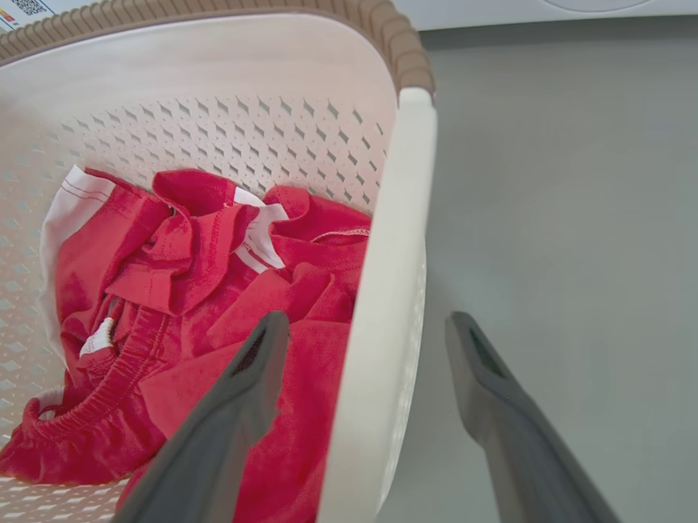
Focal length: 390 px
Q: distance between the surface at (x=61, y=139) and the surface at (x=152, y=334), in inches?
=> About 5.4 in.
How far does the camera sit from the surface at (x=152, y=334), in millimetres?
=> Maybe 238 mm.
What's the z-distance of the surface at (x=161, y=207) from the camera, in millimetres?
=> It's roughly 266 mm from the lens.
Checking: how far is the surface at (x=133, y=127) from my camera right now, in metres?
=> Its depth is about 0.245 m.
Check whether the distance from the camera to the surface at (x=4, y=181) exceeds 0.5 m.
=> no
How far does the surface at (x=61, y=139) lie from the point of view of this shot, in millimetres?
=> It's about 257 mm away.
